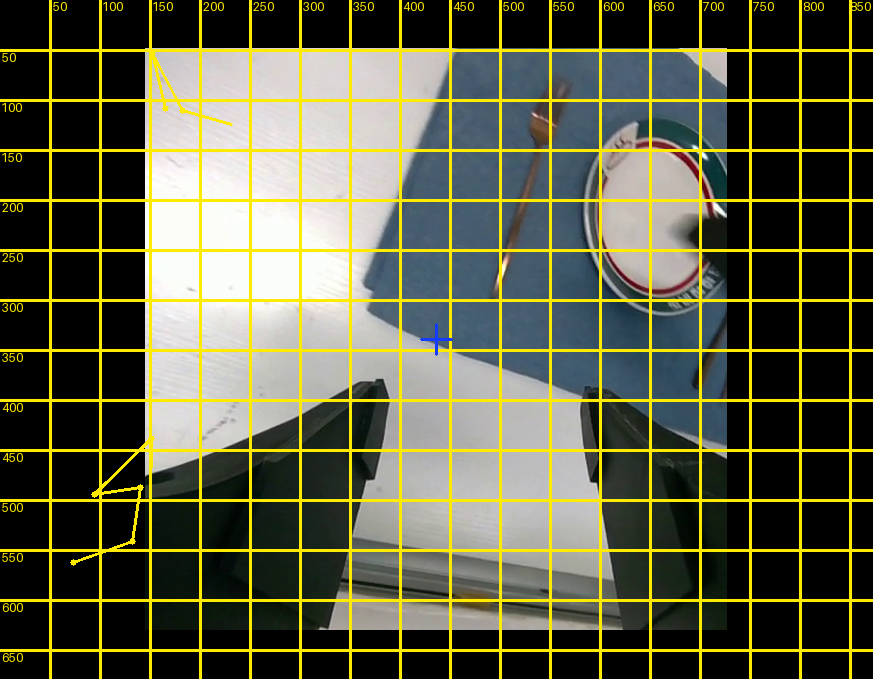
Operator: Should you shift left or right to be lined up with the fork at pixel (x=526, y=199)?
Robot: right
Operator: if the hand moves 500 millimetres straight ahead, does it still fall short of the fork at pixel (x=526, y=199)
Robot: No
